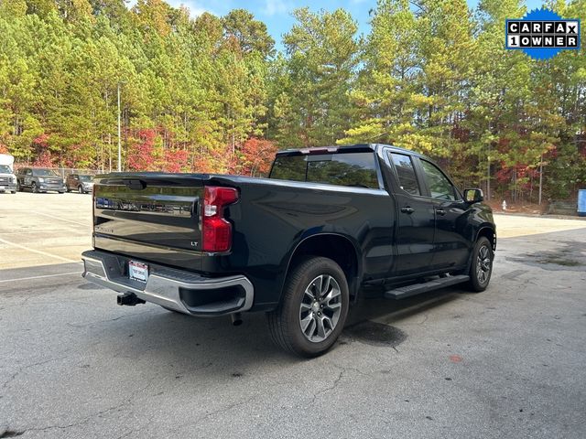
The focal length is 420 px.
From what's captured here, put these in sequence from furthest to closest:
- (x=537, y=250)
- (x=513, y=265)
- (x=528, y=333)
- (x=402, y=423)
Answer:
(x=537, y=250), (x=513, y=265), (x=528, y=333), (x=402, y=423)

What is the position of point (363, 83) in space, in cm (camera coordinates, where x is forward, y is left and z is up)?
(3700, -618, 1200)

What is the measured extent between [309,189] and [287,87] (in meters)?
49.3

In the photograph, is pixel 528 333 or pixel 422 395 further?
pixel 528 333

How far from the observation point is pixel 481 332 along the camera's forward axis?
423 cm

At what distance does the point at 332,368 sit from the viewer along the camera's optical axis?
3.33 metres

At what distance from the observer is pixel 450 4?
31891 millimetres

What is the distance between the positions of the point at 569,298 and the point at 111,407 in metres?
5.76

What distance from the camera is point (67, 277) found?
20.9ft

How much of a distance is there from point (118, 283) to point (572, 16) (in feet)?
110

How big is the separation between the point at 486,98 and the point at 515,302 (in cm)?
2872

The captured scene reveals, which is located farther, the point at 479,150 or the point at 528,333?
the point at 479,150

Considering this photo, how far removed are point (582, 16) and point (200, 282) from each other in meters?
33.6

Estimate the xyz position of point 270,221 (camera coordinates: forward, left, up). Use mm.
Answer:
(3064, 164, -17)

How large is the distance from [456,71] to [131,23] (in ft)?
186

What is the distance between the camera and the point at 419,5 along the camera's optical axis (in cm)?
3934

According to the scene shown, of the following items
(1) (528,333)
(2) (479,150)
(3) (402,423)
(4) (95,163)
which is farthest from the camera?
(4) (95,163)

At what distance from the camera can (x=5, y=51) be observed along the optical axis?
1638 inches

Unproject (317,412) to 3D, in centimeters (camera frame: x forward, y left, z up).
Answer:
(264, -15, -122)

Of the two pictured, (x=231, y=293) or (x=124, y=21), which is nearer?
(x=231, y=293)

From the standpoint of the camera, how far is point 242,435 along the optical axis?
7.82ft

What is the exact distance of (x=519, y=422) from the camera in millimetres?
2570

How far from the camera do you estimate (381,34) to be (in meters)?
34.5
